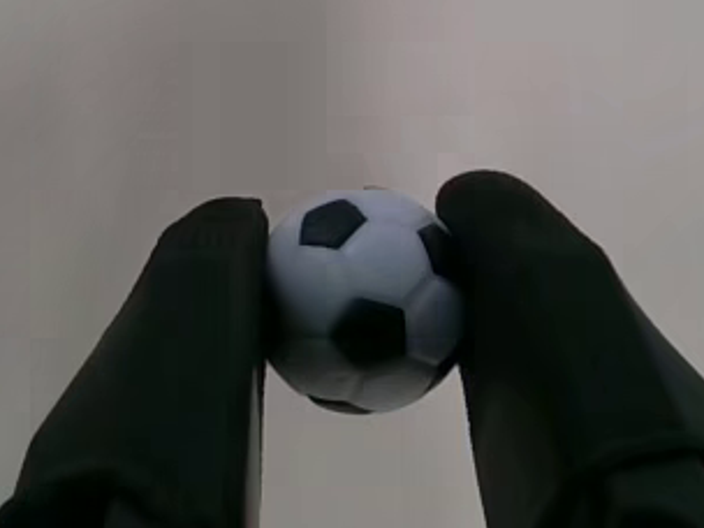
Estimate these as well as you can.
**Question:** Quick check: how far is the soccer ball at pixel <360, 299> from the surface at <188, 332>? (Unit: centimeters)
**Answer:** 1.8 centimeters

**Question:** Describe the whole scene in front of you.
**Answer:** My two black gripper fingers reach in from the lower left and lower right, with a toy-like soccer ball between their tips. The ball is white with black patches. Behind it is a plain, light greyish surface with no other objects in view.

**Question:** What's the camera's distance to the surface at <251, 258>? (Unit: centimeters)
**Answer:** 8.2 centimeters

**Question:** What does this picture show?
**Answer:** A small black and white soccer ball sits between my two dark gripper fingers, above a plain pale surface.

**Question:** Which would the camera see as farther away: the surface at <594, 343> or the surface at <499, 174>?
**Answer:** the surface at <499, 174>

